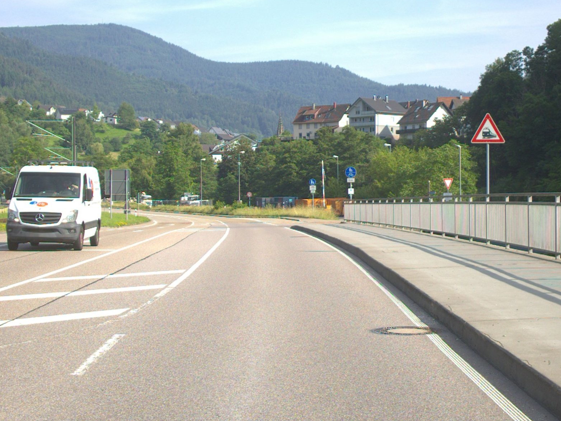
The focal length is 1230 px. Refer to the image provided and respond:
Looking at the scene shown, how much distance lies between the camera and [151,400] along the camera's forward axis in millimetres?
9060

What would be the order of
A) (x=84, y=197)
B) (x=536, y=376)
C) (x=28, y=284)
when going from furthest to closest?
1. (x=84, y=197)
2. (x=28, y=284)
3. (x=536, y=376)

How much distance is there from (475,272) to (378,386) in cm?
1042

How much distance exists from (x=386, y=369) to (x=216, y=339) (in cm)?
250

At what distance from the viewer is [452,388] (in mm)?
9640

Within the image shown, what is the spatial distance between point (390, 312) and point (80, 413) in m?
7.57

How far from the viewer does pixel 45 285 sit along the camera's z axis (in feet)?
63.8

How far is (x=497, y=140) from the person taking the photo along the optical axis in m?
30.5

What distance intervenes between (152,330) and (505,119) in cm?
1849

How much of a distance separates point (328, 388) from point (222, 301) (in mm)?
7592

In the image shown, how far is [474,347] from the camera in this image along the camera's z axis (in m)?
12.0

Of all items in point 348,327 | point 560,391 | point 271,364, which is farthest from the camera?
point 348,327

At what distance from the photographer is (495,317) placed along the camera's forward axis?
13.1 metres

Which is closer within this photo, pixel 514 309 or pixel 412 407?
pixel 412 407

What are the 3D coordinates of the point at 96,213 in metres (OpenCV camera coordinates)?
(-5.00, 0.09, 33.45)

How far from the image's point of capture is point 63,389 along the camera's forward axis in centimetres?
955

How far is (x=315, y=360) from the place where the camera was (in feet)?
36.9

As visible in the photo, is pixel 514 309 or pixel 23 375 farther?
pixel 514 309

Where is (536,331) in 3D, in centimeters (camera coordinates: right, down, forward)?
(241, 114, 1160)

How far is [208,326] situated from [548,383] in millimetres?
5789

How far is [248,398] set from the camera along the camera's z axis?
29.8 ft

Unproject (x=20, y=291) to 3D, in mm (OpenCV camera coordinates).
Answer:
(-3919, 1208, 18515)

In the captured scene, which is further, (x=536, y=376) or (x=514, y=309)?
(x=514, y=309)
